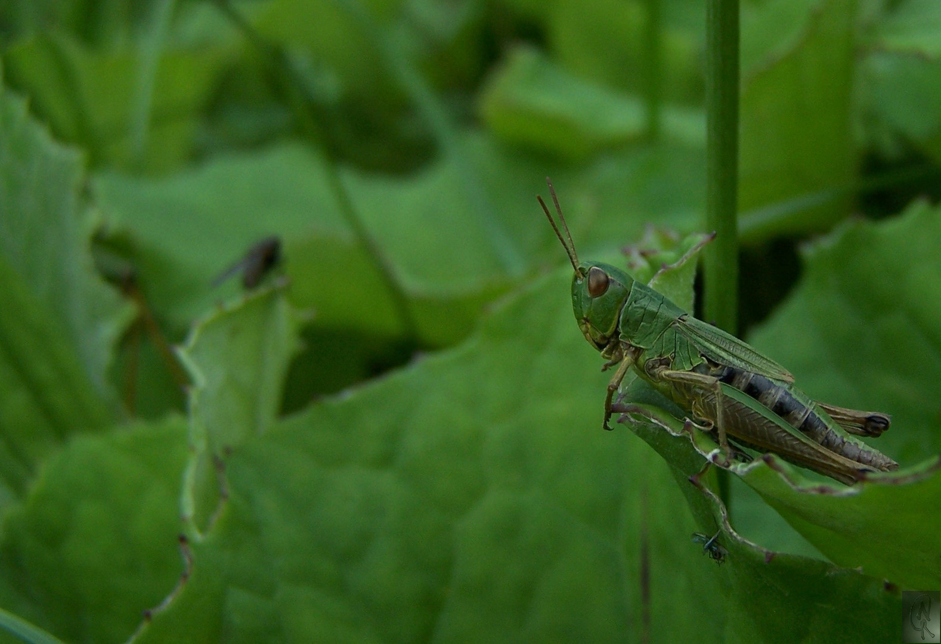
| depth of the green grasshopper (cm) | 7 |
| the green grasshopper tip-to-tip length (cm) | 2 |
